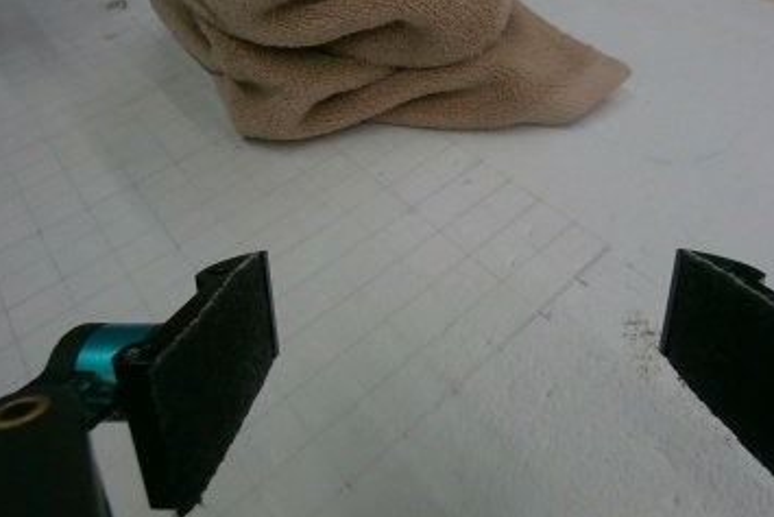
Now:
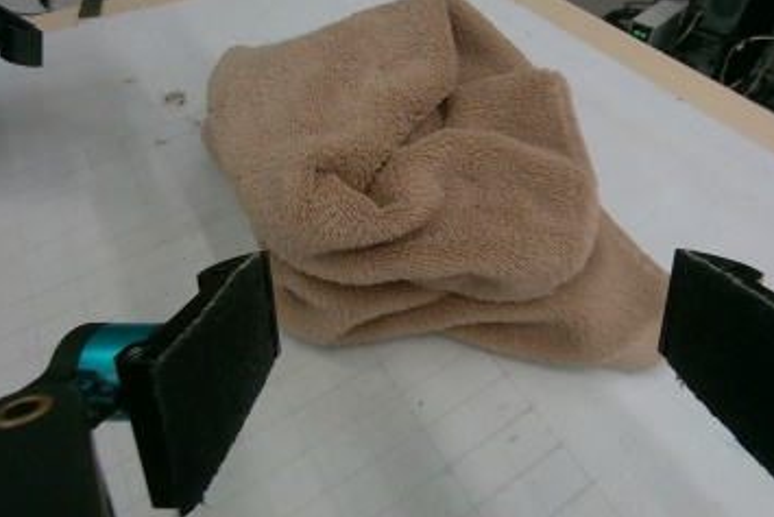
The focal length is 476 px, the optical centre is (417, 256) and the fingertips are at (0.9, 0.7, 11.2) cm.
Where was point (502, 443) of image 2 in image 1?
[456, 187]
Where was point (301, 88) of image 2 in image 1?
out of view
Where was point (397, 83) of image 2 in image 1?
out of view
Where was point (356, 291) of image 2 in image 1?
[307, 60]
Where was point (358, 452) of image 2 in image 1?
[330, 210]
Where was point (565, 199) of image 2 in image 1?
out of view
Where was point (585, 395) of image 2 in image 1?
[527, 147]
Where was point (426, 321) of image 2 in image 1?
[376, 99]
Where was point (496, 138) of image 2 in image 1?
out of view
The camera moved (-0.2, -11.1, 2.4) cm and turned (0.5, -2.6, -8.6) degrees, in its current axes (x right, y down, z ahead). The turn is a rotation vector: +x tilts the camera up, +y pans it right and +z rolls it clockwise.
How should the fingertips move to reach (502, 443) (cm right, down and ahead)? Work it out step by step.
Match in image 1: (456, 187)
Lens distortion: small
With the camera's turn undone = (456, 187) rotated by (-0.5, 2.6, 8.6) degrees = (487, 199)
Parallax in y = 199 − 443 = -244 px
Pixels from centre = 199 − 256 = -57 px
Depth = (focal length × move down − pixels from centre × move ahead) / parallax = (476 × (-11.1) − (-57) × 2.4) / (-244) = (-5283.6 − (-136.8)) / (-244) = -5146.8 / (-244) = 21.1 cm
Right of the camera = (x − centre x) × depth / focal length = (502 − 417) × 21.1 / 476 = 3.8 cm
Down from the camera = (y − centre y) × depth / focal length = (443 − 256) × 21.1 / 476 = 8.3 cm
Offset = (right, down, depth) − fingertips = (3.8, 8.3, 21.1) − (0.9, 0.7, 11.2) = (2.9, 7.6, 9.9) cm
Would closing now pinch that exact spot? no
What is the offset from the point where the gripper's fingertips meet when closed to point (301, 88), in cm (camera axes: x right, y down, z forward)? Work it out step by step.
Match in image 1: out of view, so can't triangulate
Estimated depth ≈ 21.0 cm
Right of the camera = (x − centre x) × depth / focal length = (301 − 417) × 21.0 / 476 = -5.1 cm
Down from the camera = (y − centre y) × depth / focal length = (88 − 256) × 21.0 / 476 = -7.4 cm
Offset = (right, down, depth) − fingertips = (-5.1, -7.4, 21.0) − (0.9, 0.7, 11.2) = (-6.0, -8.1, 9.8) cm
Would closing now pinch that exact spot? no
